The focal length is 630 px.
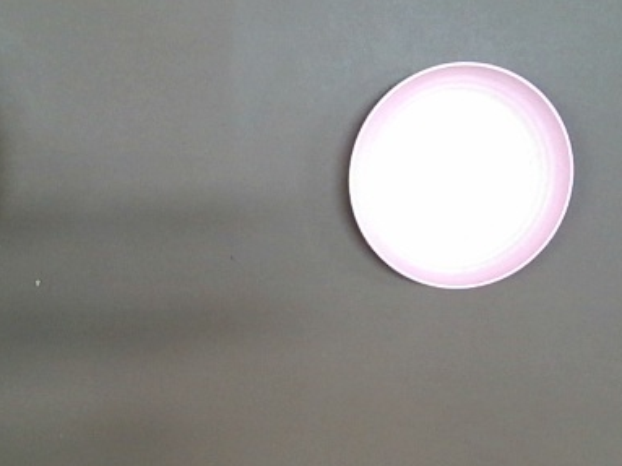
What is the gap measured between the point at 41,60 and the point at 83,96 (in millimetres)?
46

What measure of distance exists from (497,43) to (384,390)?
0.338 meters

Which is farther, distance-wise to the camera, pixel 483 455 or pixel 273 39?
pixel 483 455

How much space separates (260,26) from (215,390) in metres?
0.341

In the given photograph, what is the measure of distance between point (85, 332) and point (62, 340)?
0.94 inches

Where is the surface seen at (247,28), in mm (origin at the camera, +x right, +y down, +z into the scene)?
(-54, -176, 551)

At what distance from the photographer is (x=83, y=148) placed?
57.0 cm

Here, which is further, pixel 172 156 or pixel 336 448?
pixel 336 448

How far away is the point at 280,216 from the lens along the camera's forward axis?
58.0 cm

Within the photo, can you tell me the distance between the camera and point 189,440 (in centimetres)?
61.9

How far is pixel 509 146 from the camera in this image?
0.561 m

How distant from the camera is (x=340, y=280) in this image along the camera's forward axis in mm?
590

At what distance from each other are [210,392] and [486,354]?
27.1 cm

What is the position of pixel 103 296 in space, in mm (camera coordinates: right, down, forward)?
(-195, 60, 594)

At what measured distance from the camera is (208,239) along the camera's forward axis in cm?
58.4

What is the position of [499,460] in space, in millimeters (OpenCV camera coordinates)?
(192, 231, 623)

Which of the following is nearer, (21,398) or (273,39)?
(273,39)

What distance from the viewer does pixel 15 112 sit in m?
0.565

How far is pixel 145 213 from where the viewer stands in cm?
58.0

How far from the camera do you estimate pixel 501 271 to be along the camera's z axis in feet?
1.886

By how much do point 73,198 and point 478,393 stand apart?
16.79 inches
